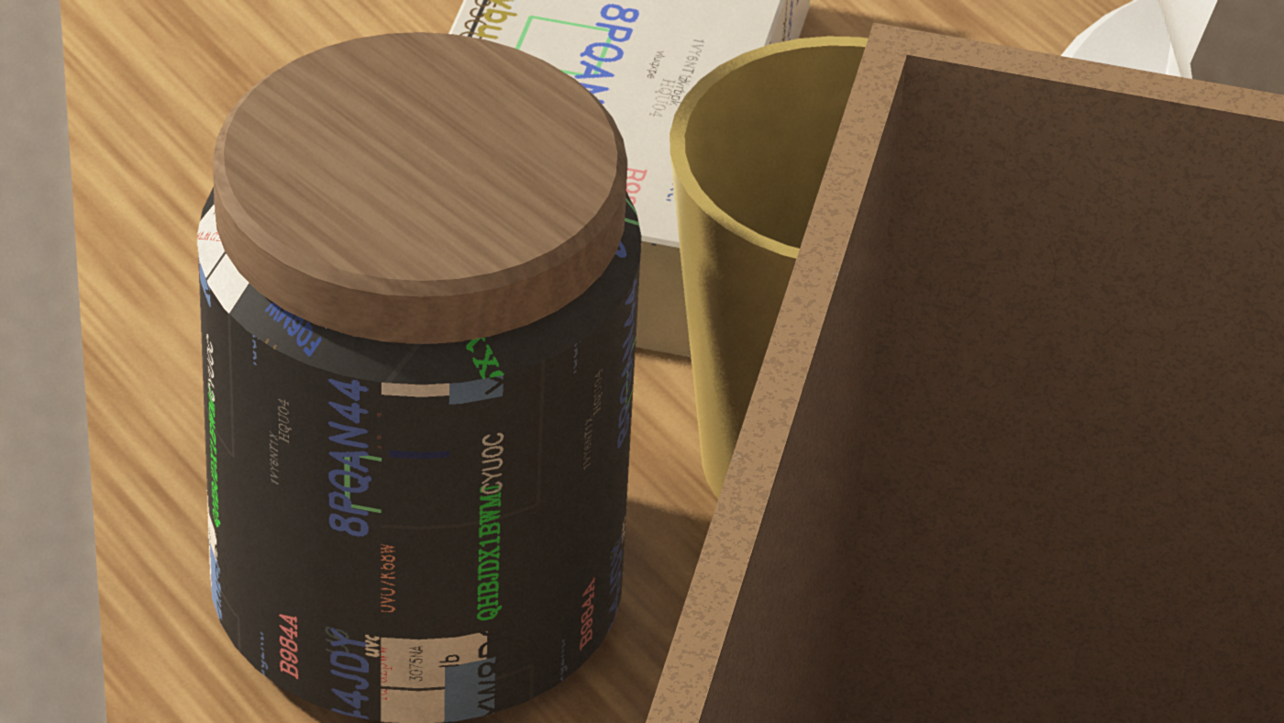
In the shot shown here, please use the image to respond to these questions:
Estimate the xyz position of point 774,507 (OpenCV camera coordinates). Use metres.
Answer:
(0.020, 0.022, 0.626)

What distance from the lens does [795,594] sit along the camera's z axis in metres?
0.682

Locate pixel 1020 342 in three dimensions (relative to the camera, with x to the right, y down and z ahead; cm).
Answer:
(6.7, -0.3, 73.2)

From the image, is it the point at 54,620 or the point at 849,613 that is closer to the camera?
the point at 54,620

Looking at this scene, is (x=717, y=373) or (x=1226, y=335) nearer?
(x=1226, y=335)

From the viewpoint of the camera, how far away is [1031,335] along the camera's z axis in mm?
730

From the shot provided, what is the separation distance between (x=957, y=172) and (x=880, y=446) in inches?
2.61

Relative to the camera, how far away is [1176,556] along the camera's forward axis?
75.6 cm

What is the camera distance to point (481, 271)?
2.414 feet

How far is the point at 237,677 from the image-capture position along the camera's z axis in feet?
2.680

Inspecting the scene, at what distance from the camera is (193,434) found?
2.848 feet

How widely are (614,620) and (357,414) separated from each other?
0.105m

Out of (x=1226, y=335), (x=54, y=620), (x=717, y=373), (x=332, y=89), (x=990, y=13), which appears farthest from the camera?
(x=990, y=13)

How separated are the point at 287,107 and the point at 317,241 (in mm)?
39

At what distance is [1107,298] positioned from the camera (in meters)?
0.721

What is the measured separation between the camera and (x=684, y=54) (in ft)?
3.019

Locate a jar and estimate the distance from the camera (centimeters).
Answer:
(418, 375), 74.3 centimeters

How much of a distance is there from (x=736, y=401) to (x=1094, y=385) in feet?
0.372
